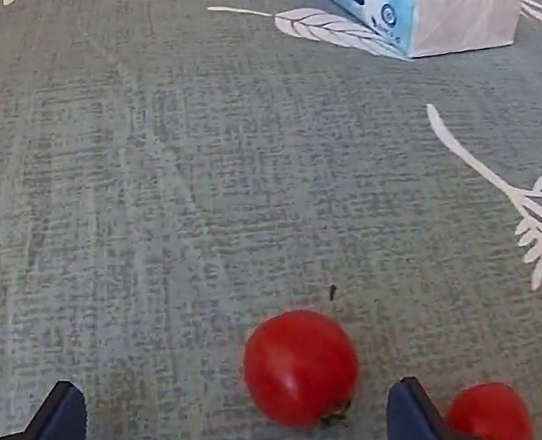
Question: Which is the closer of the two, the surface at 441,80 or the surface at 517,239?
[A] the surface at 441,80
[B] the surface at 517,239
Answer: [B] the surface at 517,239

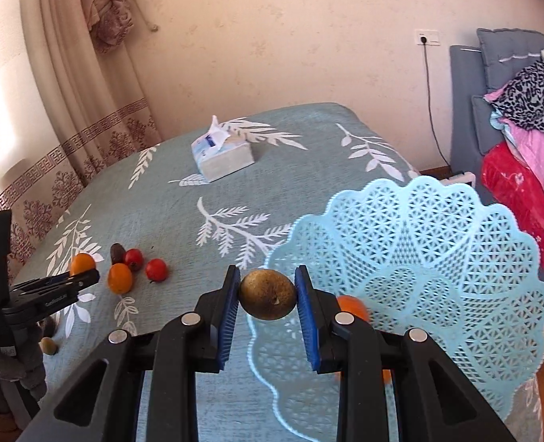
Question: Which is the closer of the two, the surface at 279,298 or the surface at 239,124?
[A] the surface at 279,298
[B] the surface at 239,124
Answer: [A] the surface at 279,298

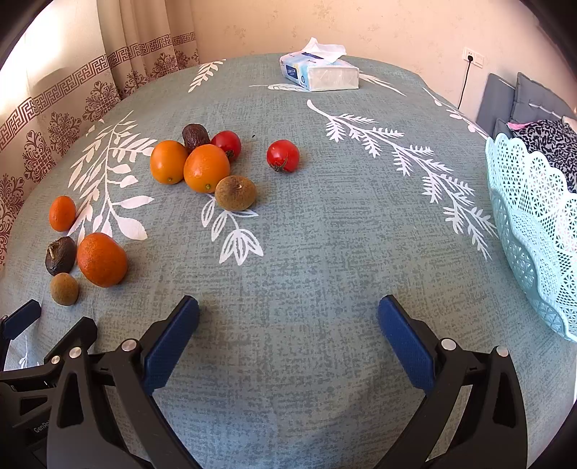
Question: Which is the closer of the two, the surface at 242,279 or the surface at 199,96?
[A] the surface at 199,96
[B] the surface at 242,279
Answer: [B] the surface at 242,279

